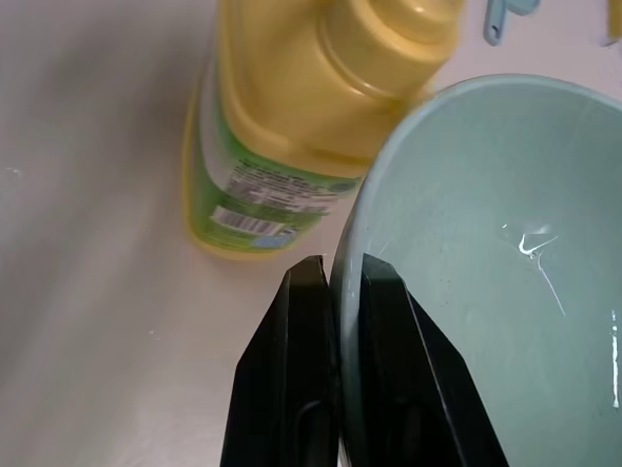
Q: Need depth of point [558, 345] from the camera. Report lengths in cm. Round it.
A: 14
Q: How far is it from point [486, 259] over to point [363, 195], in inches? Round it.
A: 3
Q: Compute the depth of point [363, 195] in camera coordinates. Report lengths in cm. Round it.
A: 8
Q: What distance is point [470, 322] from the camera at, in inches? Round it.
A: 5
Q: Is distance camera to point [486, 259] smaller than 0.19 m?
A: Yes
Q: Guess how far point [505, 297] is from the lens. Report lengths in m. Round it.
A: 0.14
